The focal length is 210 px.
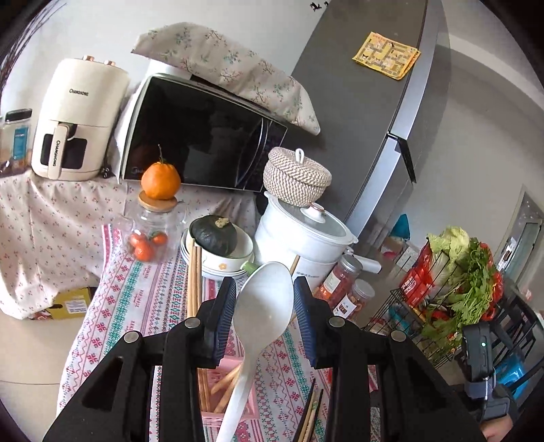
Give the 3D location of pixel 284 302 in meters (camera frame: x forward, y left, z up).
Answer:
(0.122, -0.011, -0.045)

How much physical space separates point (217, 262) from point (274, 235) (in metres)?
0.140

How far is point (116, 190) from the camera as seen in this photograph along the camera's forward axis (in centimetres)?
42.7

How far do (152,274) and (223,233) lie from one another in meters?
0.172

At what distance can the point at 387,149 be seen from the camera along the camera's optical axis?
57.8 cm

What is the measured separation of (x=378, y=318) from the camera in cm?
59.5

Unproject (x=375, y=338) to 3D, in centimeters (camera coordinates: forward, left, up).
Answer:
(6.8, -4.5, -4.5)

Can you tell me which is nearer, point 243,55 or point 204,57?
point 204,57

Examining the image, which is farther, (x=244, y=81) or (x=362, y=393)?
(x=244, y=81)

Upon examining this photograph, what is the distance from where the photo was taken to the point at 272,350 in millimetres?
339

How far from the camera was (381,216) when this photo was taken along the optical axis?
799mm

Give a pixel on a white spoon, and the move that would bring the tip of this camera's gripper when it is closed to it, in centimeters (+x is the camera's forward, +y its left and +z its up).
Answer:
[263, 313], offset (-0.8, 0.1, -1.8)

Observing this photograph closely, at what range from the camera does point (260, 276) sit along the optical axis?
0.133 meters

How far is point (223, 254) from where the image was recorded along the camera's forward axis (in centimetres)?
42.1

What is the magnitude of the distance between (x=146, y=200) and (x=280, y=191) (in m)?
0.302

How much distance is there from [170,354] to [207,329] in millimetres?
21

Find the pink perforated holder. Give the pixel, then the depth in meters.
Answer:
(251, 403), 0.157 meters

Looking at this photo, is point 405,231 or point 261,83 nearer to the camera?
point 261,83

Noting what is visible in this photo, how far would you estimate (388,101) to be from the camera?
0.541 m
